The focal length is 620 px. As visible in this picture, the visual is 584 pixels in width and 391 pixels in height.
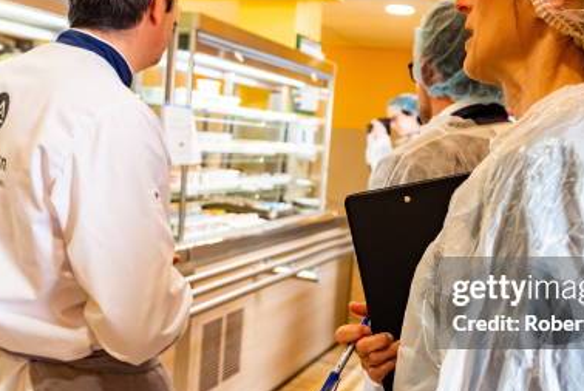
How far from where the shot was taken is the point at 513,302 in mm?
720

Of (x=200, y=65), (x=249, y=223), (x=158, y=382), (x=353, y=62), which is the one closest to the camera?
(x=158, y=382)

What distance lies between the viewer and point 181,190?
2676 millimetres

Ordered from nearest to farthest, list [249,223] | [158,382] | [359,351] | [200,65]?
[359,351] → [158,382] → [200,65] → [249,223]

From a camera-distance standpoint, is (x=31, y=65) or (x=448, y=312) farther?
(x=31, y=65)

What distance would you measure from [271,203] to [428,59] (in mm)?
2210

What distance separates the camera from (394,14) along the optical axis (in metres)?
5.25

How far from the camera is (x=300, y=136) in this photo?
13.1 ft

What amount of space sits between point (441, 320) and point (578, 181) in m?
0.25

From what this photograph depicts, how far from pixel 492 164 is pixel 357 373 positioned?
11.2ft

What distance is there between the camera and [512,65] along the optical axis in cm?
93

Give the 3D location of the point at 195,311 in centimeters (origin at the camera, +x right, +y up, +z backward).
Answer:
(-40, -48, -260)

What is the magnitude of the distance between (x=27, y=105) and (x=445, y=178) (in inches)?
30.0

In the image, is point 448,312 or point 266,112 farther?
point 266,112

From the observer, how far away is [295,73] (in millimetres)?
3640

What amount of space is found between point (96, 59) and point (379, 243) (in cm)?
65

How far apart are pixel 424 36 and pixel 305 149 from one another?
220 centimetres

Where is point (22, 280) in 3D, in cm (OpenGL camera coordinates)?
(-49, -16, -119)

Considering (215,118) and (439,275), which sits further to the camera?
(215,118)

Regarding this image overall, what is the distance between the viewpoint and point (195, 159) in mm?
2510

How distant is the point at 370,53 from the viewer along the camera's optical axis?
7.16 m

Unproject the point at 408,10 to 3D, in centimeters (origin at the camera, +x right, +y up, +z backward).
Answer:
(96, 153, -501)

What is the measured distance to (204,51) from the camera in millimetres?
2714
